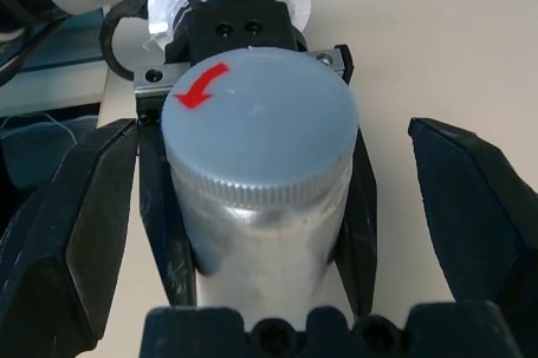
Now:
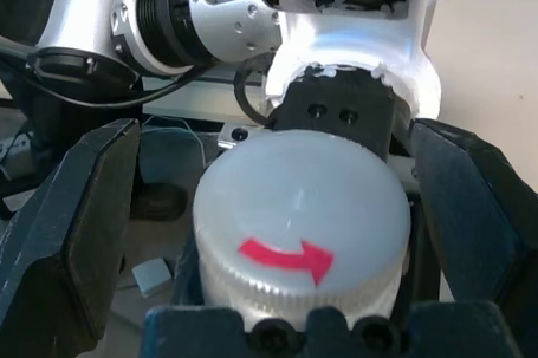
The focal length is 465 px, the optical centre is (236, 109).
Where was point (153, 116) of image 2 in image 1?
[9, 117]
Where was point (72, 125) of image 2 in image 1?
out of view
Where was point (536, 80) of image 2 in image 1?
out of view
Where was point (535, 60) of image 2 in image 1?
out of view
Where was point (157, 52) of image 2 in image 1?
out of view
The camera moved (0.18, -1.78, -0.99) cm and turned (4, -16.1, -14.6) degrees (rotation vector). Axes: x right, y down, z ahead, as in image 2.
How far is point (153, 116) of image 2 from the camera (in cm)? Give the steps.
Same point in image 1: (9, 117)
Lens distortion: small
With the camera's turn undone = (9, 117) rotated by (-4, 16.1, 14.6) degrees = (154, 110)
Parallax in y = 110 - 116 = -6 px, too small to triangulate
Depth by eye ≈ 145.6 cm
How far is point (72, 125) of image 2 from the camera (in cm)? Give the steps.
Same point in image 1: out of view, so can't triangulate
Depth by eye ≈ 83.4 cm
